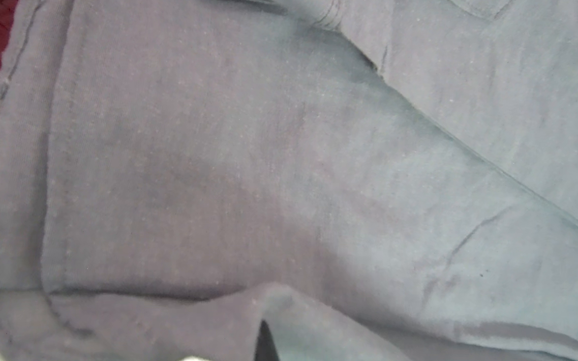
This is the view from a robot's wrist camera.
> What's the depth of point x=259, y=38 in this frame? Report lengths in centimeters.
14.2 cm
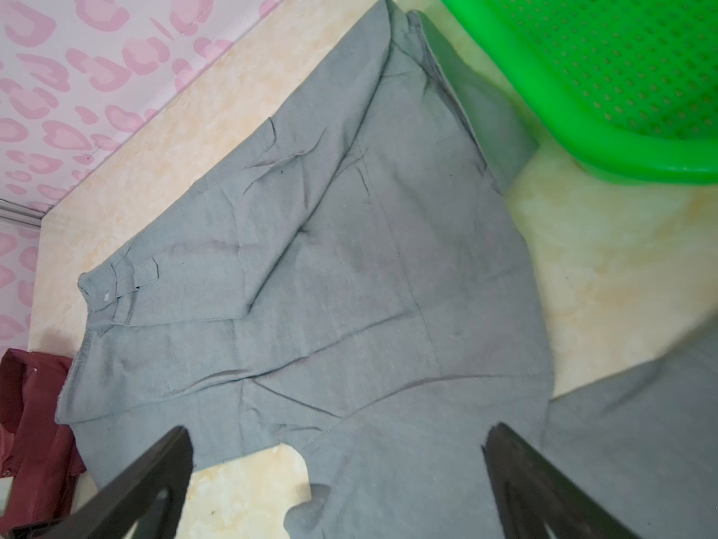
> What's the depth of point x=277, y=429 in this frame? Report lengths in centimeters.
28.8 cm
